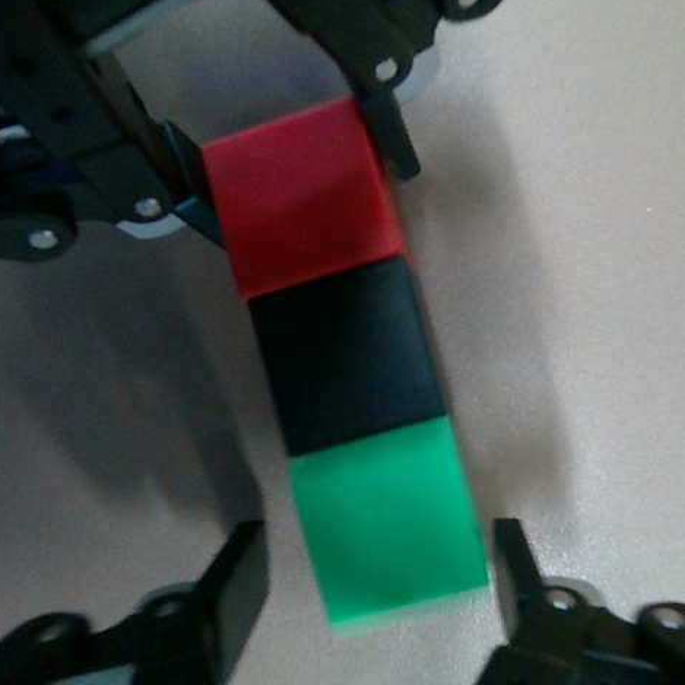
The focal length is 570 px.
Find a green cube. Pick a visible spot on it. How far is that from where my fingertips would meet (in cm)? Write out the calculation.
Where the fingertips would meet: pixel (379, 542), depth ≈ 16.4 cm
Green cube: pixel (392, 532), depth ≈ 12.0 cm
Ahead = object depth - fingertip depth = 12.0 - 16.4 = -4.4 cm
Right of the fingertips ≈ 0.6 cm
Down from the fingertips ≈ -1.8 cm
Total distance = √(ahead² + right² + down²) = √((-4.4)² + 0.6² + (-1.8)²) = 4.8 cm
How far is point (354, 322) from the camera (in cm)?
12.1
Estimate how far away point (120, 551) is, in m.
0.16
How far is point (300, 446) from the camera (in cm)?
12.2
